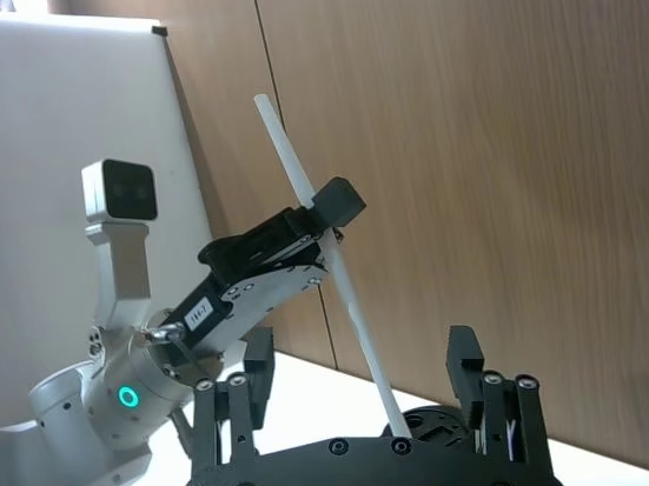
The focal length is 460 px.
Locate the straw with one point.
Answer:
[358, 323]

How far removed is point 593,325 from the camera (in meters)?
0.399

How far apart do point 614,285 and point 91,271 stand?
0.801 meters

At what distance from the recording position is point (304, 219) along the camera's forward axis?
21.2 centimetres

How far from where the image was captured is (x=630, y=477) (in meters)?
0.389

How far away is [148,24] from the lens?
2.903 ft

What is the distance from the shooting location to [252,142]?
29.86 inches

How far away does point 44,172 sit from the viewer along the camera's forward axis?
0.782m

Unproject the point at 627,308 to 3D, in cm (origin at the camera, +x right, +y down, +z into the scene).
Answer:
(24.9, 5.4, 37.3)

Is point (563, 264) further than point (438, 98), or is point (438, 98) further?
point (438, 98)

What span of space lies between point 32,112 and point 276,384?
60.3cm

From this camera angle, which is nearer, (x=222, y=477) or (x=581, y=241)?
(x=222, y=477)

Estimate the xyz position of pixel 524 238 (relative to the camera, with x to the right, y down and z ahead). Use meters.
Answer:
(0.187, -0.004, 0.428)

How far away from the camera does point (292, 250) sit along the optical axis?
216 mm

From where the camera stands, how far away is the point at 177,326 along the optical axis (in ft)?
0.816

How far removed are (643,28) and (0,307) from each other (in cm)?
89.8

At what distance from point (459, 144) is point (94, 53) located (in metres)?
0.698
